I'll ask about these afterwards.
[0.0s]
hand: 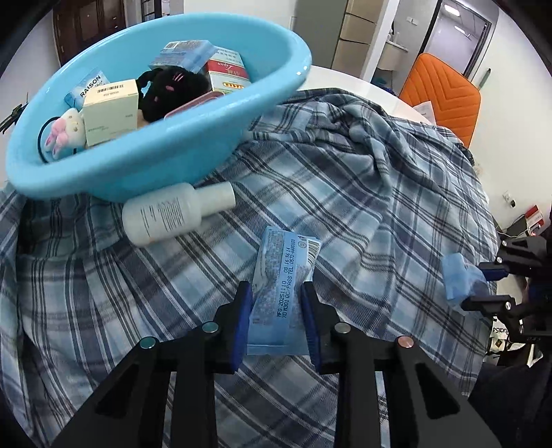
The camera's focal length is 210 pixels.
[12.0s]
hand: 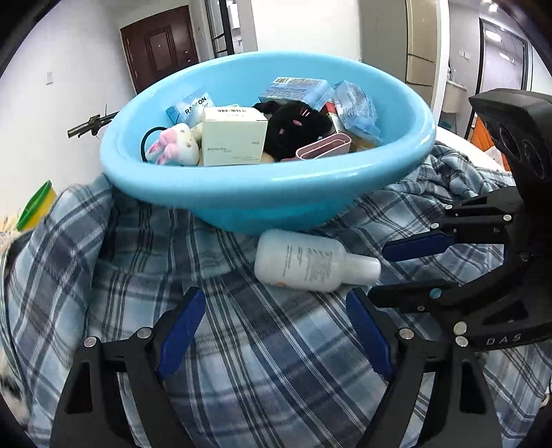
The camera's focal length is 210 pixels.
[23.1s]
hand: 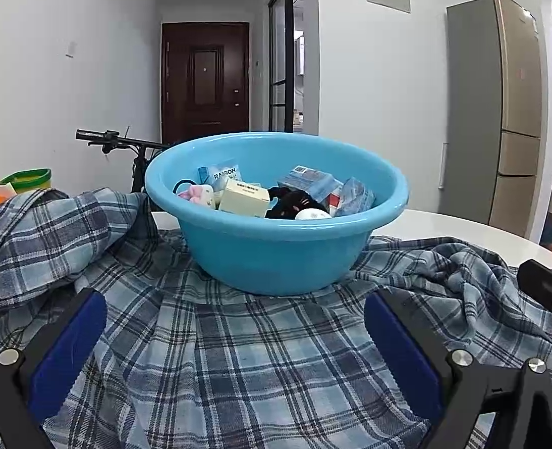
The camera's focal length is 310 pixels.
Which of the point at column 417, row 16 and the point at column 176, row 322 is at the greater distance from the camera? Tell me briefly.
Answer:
The point at column 417, row 16 sits farther back.
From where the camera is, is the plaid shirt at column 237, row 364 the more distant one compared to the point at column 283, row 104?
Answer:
No.
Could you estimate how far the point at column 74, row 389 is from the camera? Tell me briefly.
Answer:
I'd estimate 14.6 cm.
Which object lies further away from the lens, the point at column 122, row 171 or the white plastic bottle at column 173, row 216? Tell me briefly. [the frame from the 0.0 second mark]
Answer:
The white plastic bottle at column 173, row 216, by depth.
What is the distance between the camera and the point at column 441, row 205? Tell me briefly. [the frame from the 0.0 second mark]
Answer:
Its depth is about 19.4 cm.
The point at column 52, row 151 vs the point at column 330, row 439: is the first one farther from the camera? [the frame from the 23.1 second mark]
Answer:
Yes.
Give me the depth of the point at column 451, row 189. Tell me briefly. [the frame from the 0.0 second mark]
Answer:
Maybe 22.1 cm.
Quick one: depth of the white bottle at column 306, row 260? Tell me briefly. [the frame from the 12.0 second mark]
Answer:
The camera is 13.8 cm from the white bottle at column 306, row 260.
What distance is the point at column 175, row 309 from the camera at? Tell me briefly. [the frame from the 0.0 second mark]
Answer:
13.6 cm.
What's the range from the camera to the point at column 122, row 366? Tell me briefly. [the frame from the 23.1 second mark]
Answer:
That's 20.0 cm.
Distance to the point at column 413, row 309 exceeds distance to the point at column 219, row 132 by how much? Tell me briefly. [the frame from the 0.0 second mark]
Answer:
By about 6.5 cm.
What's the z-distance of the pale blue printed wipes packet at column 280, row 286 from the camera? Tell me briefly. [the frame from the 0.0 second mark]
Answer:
11.5 cm, roughly.
